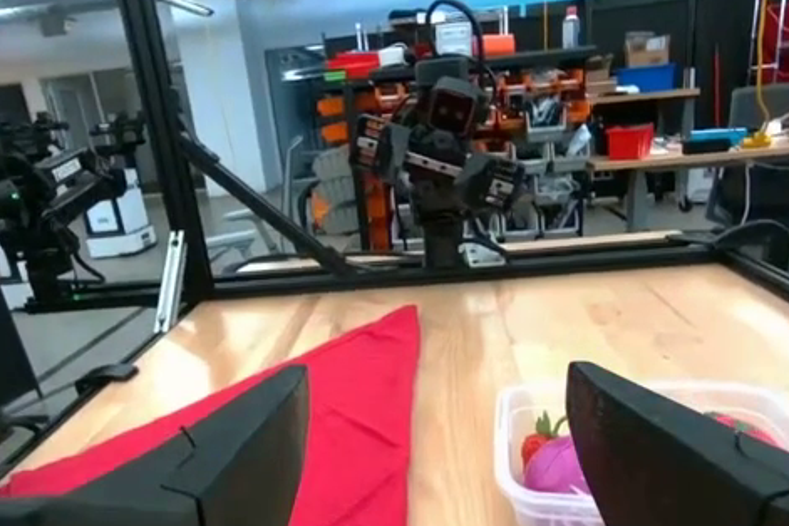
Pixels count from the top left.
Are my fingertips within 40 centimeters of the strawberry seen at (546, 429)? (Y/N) Y.
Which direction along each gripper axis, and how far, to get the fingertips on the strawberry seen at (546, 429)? Right 9.6 centimeters, down 15.3 centimeters, forward 20.6 centimeters.
